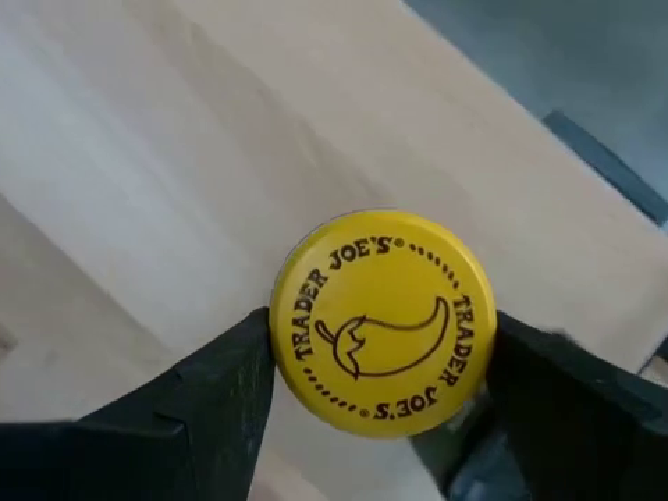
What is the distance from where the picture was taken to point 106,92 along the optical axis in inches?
8.31

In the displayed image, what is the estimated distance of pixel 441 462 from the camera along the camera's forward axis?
0.128 metres

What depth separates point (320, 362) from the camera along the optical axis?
0.092 meters

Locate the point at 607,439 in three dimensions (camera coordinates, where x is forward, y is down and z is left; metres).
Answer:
(0.062, 0.026, -0.038)

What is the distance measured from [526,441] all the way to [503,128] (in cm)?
17.1

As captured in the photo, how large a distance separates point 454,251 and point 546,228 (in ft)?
0.474

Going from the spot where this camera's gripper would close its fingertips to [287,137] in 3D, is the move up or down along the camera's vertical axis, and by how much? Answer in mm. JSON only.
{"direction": "up", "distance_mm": 73}

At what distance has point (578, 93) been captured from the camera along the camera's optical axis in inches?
47.51

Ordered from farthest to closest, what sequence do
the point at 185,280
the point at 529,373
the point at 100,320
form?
1. the point at 100,320
2. the point at 185,280
3. the point at 529,373

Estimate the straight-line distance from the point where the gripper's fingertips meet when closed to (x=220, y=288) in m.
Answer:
0.114

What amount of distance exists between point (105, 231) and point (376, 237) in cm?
15.9

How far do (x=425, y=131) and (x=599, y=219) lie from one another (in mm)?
94

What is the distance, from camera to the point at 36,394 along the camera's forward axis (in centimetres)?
33.5

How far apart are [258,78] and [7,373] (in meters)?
0.297

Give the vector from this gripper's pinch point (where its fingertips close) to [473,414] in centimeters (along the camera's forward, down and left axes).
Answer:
(1.9, 2.8, -2.8)

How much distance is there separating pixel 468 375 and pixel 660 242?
0.599 feet

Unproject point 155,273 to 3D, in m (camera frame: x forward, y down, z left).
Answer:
(0.203, 0.010, 0.081)

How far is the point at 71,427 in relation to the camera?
0.037m

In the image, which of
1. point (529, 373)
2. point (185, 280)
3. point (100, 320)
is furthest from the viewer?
point (100, 320)

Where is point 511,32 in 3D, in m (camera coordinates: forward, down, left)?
(1.214, -0.592, -0.482)

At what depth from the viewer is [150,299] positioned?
0.663 ft

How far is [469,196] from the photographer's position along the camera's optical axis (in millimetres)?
213

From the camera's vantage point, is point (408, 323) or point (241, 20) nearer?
point (408, 323)

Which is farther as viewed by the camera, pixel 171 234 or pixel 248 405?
pixel 171 234

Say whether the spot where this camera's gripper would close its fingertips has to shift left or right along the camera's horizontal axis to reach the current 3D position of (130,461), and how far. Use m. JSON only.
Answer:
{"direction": "left", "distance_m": 0.032}

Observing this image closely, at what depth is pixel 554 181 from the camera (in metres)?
0.216

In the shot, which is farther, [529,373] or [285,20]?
[285,20]
